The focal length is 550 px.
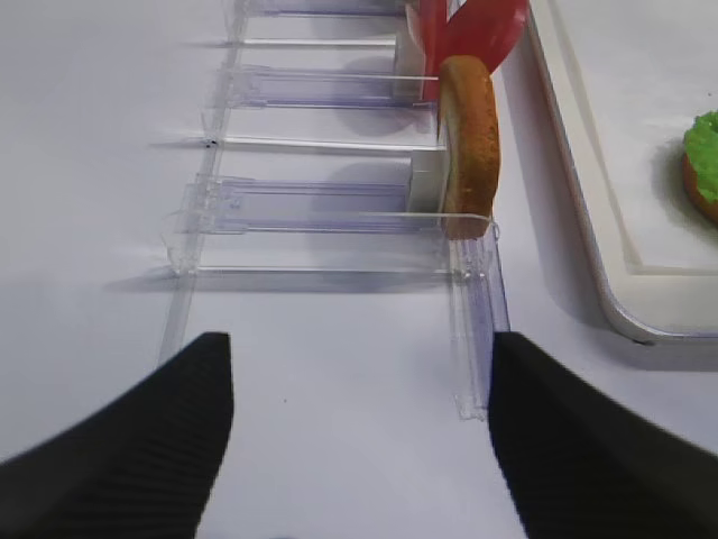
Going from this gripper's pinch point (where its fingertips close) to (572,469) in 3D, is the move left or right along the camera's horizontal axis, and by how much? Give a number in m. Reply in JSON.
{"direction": "right", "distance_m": 0.030}

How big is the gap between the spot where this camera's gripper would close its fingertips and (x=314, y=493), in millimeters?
198

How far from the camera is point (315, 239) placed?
1.237ft

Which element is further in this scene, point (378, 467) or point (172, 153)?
point (172, 153)

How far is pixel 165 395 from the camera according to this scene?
8.7cm

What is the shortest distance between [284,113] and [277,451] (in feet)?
0.86

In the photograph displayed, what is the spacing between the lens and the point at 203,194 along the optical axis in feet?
1.31

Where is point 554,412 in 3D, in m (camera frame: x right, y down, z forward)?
(0.031, 0.027, 0.088)

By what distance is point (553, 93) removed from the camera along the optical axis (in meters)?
0.43

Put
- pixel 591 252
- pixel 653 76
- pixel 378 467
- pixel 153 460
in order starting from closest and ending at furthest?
pixel 153 460 → pixel 378 467 → pixel 591 252 → pixel 653 76

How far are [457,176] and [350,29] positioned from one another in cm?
26.1

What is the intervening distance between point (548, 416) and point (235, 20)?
0.49 meters

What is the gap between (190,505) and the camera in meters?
0.09

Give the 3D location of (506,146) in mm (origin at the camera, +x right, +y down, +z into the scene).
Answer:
(113, -75, 425)

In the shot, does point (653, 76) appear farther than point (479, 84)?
Yes

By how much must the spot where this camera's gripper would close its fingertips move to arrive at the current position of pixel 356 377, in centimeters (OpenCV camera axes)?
(-0.3, 5.0, 20.0)

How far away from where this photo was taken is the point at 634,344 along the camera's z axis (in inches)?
12.95

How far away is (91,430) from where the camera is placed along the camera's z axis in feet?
0.25

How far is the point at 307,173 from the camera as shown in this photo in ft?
1.35

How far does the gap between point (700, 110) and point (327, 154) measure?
0.29m

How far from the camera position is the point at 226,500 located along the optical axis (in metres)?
0.29

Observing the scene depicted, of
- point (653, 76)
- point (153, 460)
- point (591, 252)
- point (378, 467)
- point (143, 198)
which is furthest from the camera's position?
point (653, 76)

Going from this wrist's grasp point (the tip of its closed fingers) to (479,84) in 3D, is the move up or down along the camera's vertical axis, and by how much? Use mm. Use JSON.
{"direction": "up", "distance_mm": 114}

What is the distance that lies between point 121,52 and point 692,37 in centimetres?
49.8

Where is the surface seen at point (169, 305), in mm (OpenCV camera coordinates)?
(-121, 39, 351)

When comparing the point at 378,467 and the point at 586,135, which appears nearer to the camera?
the point at 378,467

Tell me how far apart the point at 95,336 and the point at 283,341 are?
0.381 ft
